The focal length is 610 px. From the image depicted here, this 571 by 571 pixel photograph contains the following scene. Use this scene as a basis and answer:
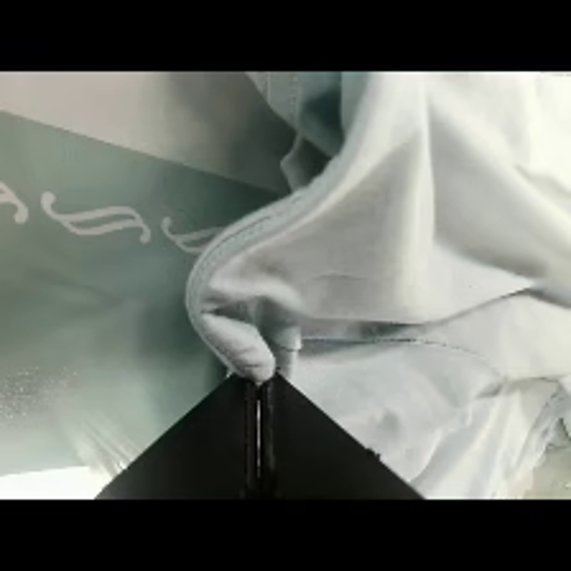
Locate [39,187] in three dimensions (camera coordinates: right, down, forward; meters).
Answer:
(-0.053, -0.025, 0.143)

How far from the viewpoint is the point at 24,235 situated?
5.66 inches

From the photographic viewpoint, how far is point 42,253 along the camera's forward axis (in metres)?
0.148

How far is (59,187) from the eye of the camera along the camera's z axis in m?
0.146

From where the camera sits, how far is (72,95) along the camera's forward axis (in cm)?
14.1

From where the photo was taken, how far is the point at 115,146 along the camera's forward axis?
152 millimetres

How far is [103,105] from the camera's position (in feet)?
0.481

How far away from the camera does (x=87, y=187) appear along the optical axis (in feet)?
0.492

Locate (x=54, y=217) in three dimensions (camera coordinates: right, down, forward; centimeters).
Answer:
(-5.1, -1.9, 14.7)

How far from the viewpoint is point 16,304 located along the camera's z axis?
0.483 ft

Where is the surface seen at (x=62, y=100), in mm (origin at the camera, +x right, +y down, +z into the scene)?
(-47, -45, 140)

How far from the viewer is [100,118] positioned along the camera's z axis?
0.483 ft
